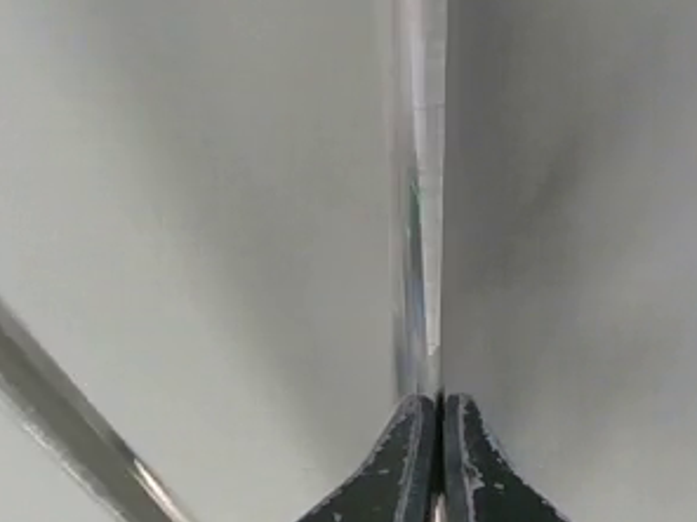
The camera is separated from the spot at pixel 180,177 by 18.1 cm.
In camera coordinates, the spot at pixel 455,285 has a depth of 17.3 cm.
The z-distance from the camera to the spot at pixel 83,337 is 20.3 cm.
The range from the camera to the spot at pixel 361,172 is 17.0 cm.
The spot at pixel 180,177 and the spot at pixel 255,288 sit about 2.6 cm from each other.
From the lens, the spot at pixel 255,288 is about 18.6 cm away.
